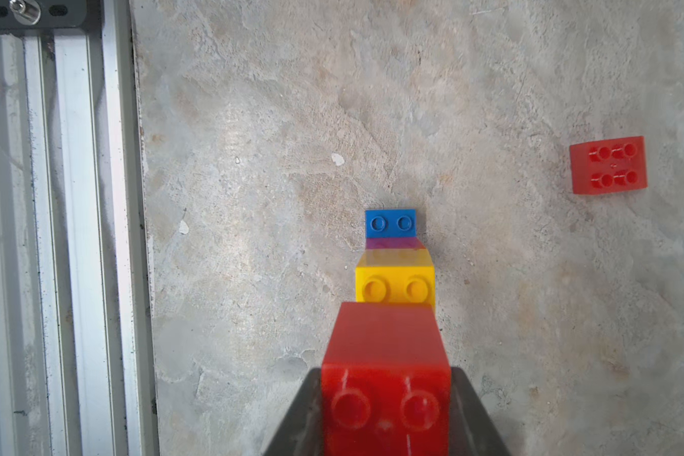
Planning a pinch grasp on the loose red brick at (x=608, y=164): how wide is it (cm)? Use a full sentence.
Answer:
The span of the loose red brick at (x=608, y=164) from edge to edge is 3 centimeters.
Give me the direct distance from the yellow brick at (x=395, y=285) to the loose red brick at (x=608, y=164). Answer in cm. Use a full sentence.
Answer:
The direct distance between the yellow brick at (x=395, y=285) and the loose red brick at (x=608, y=164) works out to 18 centimeters.
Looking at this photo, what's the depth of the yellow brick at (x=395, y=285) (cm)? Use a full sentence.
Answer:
The distance between the lens and the yellow brick at (x=395, y=285) is 13 centimeters.
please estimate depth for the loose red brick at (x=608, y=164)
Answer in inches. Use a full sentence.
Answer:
The distance between the lens and the loose red brick at (x=608, y=164) is 9 inches.
